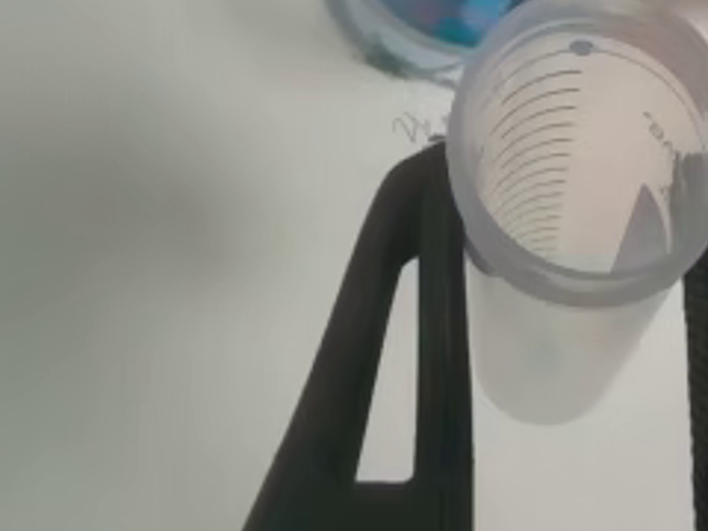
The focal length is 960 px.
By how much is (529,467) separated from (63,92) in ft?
0.717

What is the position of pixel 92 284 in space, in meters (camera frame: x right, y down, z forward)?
(-0.090, 0.006, 0.355)

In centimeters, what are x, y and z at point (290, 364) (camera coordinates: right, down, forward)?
(-2.2, 3.6, 36.1)

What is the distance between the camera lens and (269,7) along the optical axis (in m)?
0.343

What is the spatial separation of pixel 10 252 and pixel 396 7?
0.159 meters

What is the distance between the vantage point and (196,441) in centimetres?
36.4

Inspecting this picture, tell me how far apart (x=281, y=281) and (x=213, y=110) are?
6.6 cm

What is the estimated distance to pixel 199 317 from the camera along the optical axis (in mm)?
357

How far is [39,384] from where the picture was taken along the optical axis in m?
0.359

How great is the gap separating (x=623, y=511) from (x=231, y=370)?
163mm

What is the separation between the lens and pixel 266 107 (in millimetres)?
347

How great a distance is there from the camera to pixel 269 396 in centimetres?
36.3

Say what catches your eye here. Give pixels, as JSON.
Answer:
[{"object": "tube", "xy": [588, 143]}]

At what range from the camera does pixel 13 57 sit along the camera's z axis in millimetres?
343

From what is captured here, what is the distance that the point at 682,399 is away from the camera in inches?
14.50
